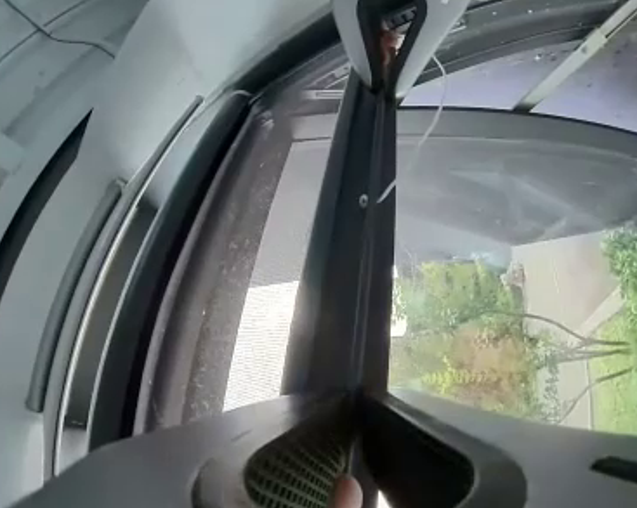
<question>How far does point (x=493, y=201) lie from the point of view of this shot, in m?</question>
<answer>0.406 m</answer>
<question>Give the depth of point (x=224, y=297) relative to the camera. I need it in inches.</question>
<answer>12.6 in</answer>
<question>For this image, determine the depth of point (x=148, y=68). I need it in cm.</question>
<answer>44.5 cm</answer>
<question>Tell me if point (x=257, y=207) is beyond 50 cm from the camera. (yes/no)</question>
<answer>No</answer>
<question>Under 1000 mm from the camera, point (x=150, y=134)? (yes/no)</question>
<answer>Yes</answer>
